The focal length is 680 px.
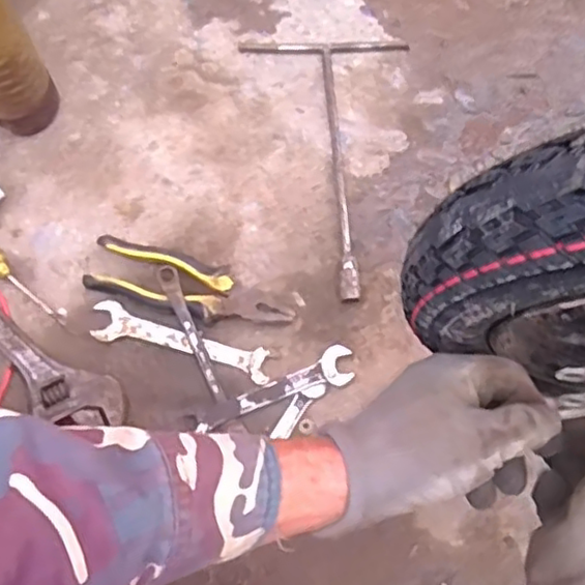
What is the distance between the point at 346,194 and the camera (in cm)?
66.4

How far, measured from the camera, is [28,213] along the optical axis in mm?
667

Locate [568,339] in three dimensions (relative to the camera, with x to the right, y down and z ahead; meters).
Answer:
(0.185, 0.031, 0.450)

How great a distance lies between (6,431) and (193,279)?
13.36 inches

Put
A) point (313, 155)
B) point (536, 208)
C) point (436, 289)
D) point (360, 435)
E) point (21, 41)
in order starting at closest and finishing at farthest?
point (536, 208) < point (436, 289) < point (360, 435) < point (21, 41) < point (313, 155)

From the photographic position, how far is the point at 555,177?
25.9cm

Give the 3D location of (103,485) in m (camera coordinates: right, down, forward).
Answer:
(-0.084, 0.085, 0.312)

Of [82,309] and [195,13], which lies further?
[195,13]

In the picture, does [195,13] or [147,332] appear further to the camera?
[195,13]

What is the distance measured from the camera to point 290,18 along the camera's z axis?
72.0 cm

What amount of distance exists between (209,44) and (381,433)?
50.6cm

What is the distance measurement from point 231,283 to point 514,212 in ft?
1.275

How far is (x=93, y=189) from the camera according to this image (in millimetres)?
673

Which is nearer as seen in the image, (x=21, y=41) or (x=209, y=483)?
(x=209, y=483)

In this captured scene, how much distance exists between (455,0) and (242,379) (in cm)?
46.4

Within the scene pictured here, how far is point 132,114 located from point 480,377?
1.518 ft

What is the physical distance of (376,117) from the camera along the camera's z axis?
0.684m

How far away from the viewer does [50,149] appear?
68.8 centimetres

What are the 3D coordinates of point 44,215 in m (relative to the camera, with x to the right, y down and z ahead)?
(-0.239, -0.074, 0.667)

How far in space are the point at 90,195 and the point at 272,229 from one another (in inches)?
7.09

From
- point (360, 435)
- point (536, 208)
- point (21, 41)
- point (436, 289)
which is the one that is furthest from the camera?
point (21, 41)

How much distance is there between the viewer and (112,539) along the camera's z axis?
12.32 inches

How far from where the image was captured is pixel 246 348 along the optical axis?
636 millimetres
